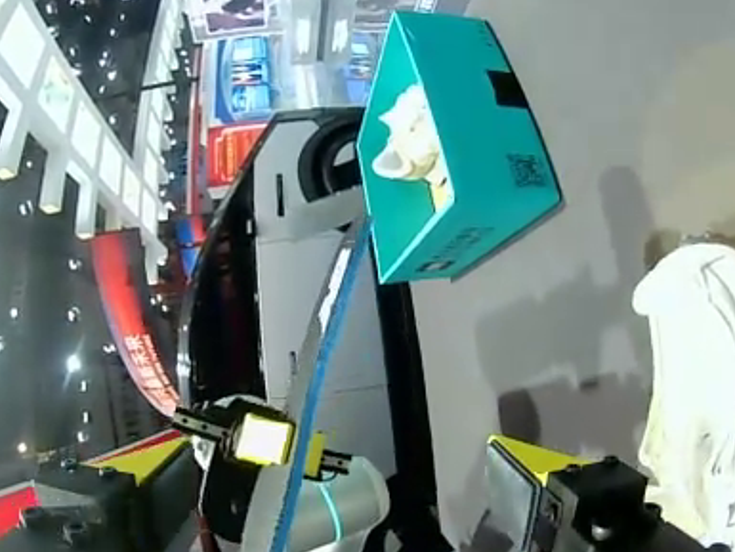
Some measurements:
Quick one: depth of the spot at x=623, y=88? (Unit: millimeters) 292 mm.
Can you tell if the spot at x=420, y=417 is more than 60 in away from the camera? Yes.
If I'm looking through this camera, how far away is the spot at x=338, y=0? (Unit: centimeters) 504.3 cm.
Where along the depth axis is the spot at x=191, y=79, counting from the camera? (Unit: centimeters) 678.0 cm.
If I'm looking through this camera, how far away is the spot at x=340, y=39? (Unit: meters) 5.339 m.
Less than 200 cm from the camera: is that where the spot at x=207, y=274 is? No.
